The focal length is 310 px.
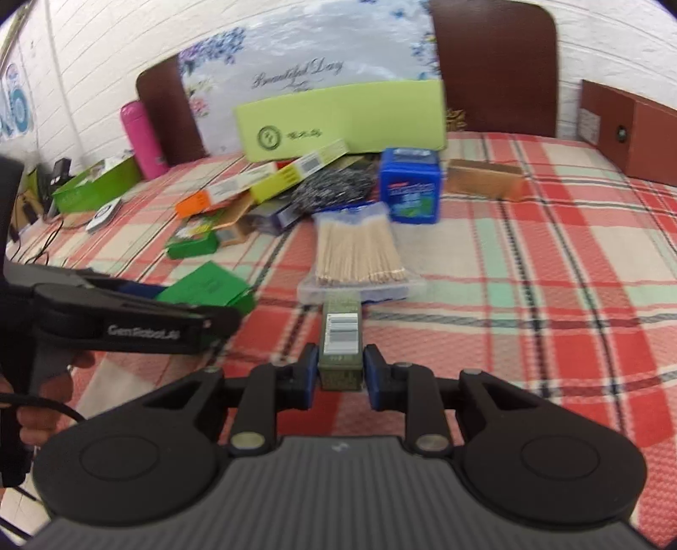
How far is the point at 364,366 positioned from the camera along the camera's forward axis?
121 millimetres

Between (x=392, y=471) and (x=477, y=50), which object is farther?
(x=477, y=50)

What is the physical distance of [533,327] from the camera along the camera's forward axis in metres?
0.169

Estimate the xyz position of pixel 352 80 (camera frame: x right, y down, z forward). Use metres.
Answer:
(0.022, -0.320, 0.452)

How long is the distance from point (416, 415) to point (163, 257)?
33.0 centimetres

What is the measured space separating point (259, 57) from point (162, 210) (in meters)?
0.315

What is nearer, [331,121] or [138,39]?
[331,121]

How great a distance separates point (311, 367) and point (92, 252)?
0.458 metres

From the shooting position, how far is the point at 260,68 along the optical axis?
46.4cm

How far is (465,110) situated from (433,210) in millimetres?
302

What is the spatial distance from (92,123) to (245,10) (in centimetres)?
59.6

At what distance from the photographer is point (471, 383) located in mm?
81

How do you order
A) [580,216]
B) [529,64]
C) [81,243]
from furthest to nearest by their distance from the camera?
[81,243], [529,64], [580,216]

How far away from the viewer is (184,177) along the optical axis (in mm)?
519

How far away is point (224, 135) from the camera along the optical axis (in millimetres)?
571

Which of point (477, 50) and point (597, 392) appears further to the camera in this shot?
point (477, 50)

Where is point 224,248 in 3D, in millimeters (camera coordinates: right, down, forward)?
(-114, -25, 298)

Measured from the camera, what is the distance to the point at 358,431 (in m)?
0.144

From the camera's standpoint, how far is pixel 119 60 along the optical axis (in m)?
0.493

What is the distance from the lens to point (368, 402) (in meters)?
0.156

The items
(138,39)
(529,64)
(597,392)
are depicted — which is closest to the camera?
(597,392)

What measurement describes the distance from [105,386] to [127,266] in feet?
0.597

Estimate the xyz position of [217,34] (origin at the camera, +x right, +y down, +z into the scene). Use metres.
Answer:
(-0.232, -0.454, 0.434)
